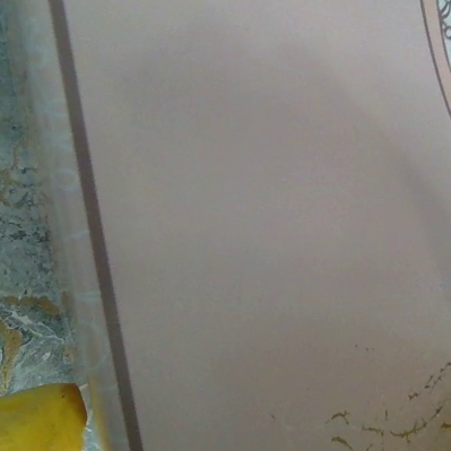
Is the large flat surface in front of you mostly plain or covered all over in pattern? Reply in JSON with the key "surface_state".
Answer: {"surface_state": "mostly plain"}
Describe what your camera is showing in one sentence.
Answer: A close view of a flat, pinkish-beige surface with a dark stripe along its left side and gold-coloured decoration at the lower right, next to a mottled grey-green surface with something yellow in the bottom left corner.
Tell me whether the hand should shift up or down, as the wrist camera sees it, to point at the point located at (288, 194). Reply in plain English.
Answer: Head up to aim at the point located at (288, 194).
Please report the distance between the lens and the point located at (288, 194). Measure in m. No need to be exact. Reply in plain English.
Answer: Its depth is about 0.07 m.
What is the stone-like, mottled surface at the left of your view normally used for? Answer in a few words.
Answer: As a countertop or flooring
